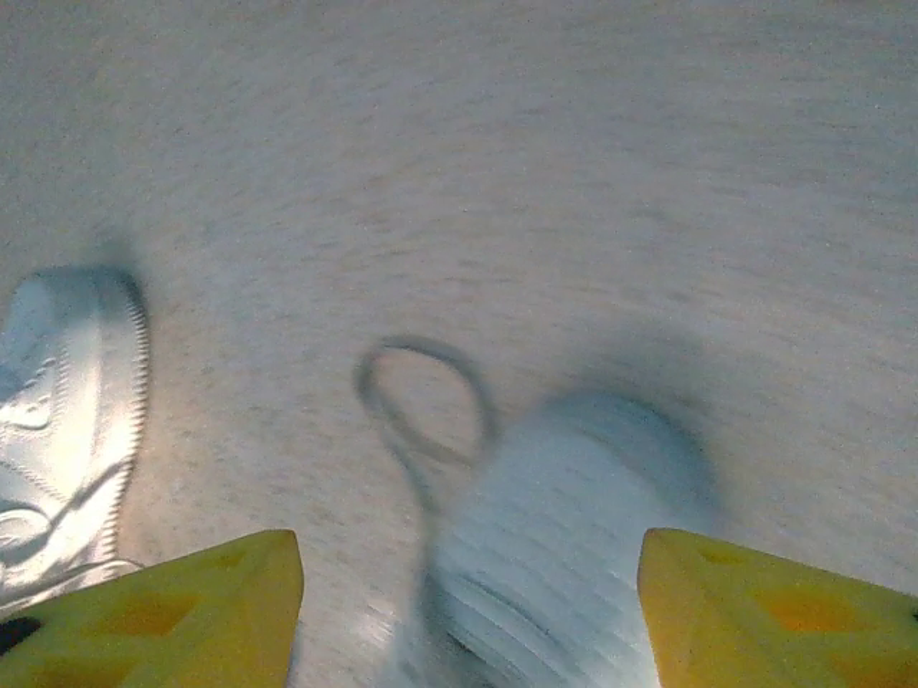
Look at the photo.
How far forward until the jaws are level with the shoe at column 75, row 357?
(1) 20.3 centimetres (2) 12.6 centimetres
(1) 20.3 centimetres
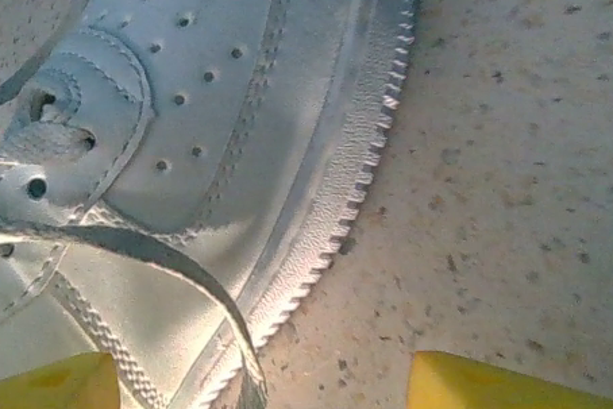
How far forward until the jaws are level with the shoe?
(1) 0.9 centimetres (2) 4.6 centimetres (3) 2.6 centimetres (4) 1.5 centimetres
(3) 2.6 centimetres
